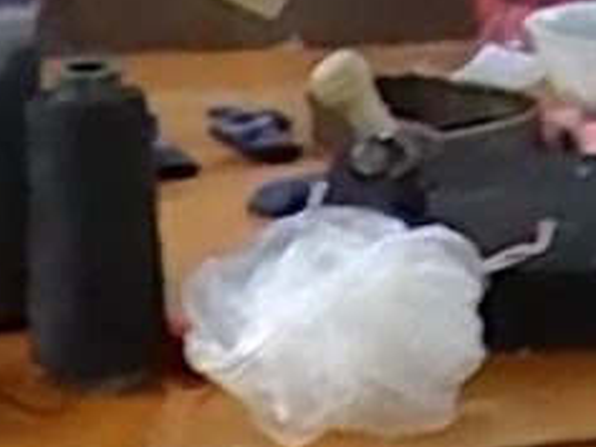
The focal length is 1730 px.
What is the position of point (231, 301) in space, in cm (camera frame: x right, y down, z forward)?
(-2.2, 2.6, 57.7)

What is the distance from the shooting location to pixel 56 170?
0.594 meters

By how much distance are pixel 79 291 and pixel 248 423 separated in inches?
3.05

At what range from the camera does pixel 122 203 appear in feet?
1.964

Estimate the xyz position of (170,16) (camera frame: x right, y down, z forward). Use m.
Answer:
(-0.082, -0.134, 1.120)

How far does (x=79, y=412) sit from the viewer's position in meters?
0.598

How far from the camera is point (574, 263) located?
654 millimetres

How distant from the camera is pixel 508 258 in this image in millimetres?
632

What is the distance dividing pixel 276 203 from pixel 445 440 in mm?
259

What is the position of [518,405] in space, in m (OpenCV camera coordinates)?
(0.076, 0.062, 0.592)

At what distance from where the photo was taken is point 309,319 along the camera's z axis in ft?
1.872

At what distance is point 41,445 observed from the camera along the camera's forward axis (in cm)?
57.7

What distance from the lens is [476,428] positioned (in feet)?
1.889

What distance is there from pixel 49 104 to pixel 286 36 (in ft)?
2.062

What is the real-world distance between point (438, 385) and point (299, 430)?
0.049 meters

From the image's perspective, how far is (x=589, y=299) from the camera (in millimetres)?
642

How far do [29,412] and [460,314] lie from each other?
0.496 feet
